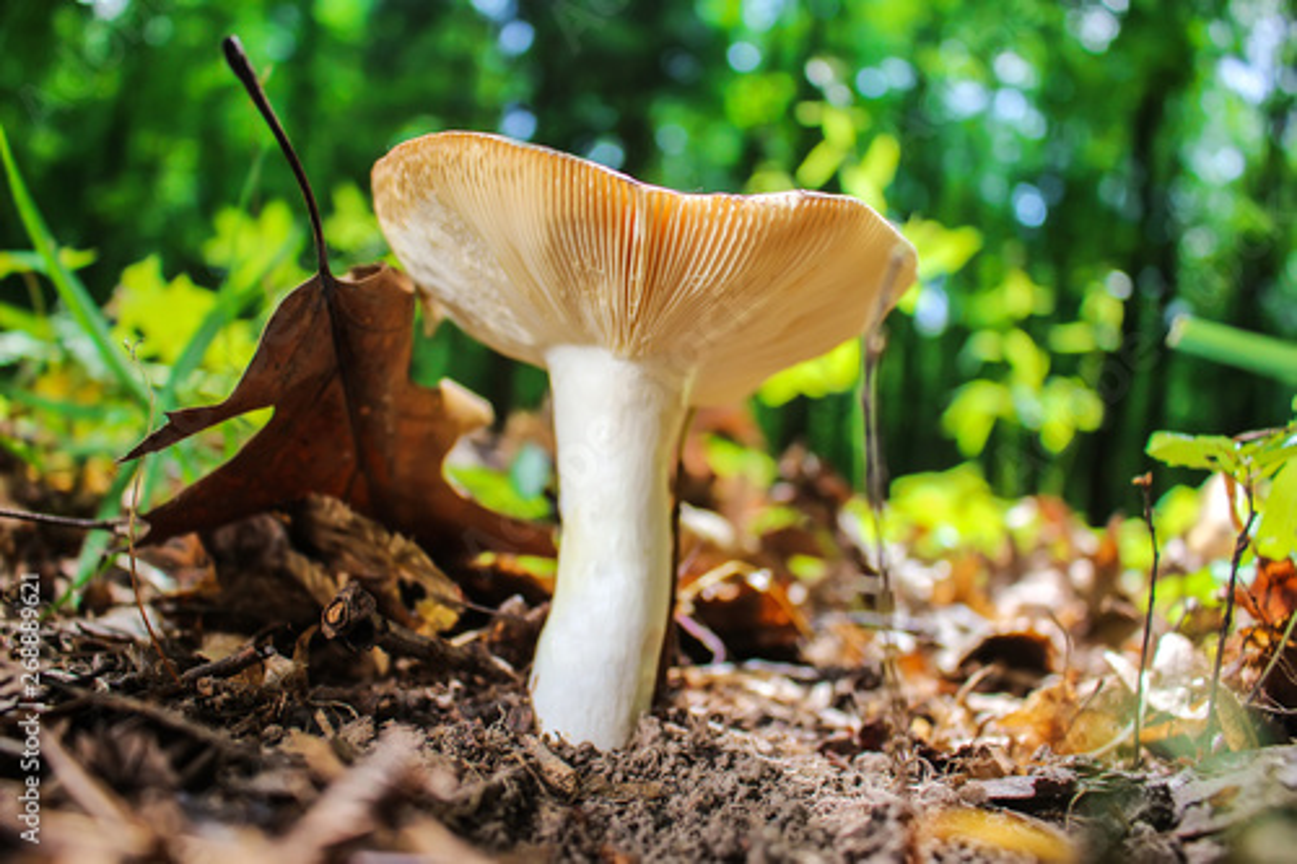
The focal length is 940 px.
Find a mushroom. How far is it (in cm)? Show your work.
Pixel: (623, 356)
Edge pixels: (623, 175), (629, 735)
Apparent size = sqrt((629 - 623)^2 + (735 - 175)^2) = 560 px
Real size: about 10.0 cm
Distance = focal length * real size / apparent size = 940 * 10.0 / 560 = 16.8 cm
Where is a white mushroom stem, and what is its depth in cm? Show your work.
Pixel: (605, 543)
Edge pixels: (595, 740), (616, 356)
Apparent size = sqrt((616 - 595)^2 + (740 - 356)^2) = 385 px
Real size: about 6.9 cm
Distance = focal length * real size / apparent size = 940 * 6.9 / 385 = 16.8 cm
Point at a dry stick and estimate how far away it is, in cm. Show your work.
Pixel: (878, 509)
Edge pixels: (893, 255), (898, 779)
Apparent size = sqrt((898 - 893)^2 + (779 - 255)^2) = 524 px
Real size: about 7.2 cm
Distance = focal length * real size / apparent size = 940 * 7.2 / 524 = 12.9 cm
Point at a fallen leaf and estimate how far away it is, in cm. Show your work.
Pixel: (338, 411)
Edge pixels: (224, 42), (442, 551)
Apparent size = sqrt((442 - 224)^2 + (551 - 42)^2) = 554 px
Real size: about 10.4 cm
Distance = focal length * real size / apparent size = 940 * 10.4 / 554 = 17.6 cm
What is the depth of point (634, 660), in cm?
16.4
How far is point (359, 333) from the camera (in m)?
0.172
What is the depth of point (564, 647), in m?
0.164
